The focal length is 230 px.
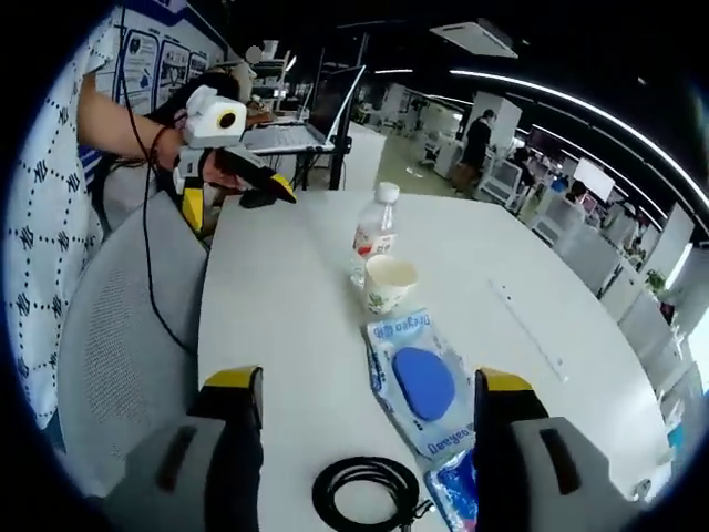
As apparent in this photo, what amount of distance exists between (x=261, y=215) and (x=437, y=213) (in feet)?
1.742

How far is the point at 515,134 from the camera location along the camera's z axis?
3.882m

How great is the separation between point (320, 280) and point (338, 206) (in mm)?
294

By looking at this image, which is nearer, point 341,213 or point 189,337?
point 189,337

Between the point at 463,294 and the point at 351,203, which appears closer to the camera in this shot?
the point at 463,294

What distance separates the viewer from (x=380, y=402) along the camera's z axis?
25.9 cm

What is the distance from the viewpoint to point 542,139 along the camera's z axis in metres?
2.269

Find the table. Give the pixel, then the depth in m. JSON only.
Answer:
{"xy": [299, 333], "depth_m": 0.315}

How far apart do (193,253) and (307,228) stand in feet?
0.847

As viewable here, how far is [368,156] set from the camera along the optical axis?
1.965m

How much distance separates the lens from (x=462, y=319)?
39.3 centimetres

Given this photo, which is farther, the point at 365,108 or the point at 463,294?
the point at 365,108

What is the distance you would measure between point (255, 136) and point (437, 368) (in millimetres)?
794

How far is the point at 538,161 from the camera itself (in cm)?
245.6

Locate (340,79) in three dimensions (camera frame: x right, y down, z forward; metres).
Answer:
(-0.077, -0.586, 0.538)

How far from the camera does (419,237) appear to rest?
1.910 feet

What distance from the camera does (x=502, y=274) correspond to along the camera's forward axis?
0.537 m

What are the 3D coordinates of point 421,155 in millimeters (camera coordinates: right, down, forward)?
(1156, -2364, 4339)

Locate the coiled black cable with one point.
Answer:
[366, 493]

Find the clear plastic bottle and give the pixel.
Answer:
(374, 233)
